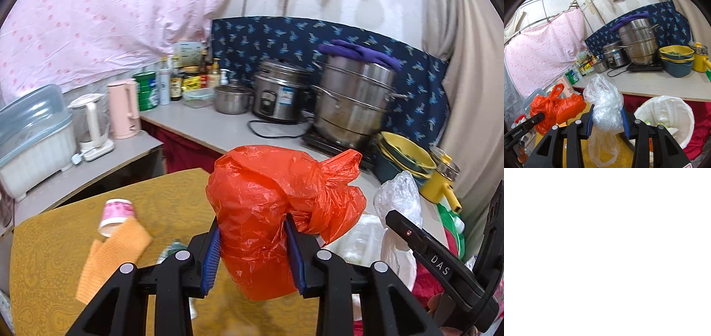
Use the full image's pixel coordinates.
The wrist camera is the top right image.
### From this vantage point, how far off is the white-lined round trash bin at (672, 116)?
Estimated at 10.8 inches.

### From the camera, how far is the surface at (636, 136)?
That's 2.5 inches.

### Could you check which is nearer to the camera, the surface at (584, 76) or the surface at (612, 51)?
The surface at (612, 51) is closer to the camera.

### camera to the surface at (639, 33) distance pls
Looks like 14.6 inches.

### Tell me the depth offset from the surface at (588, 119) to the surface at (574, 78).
The surface at (574, 78) is farther by 36.8 inches.

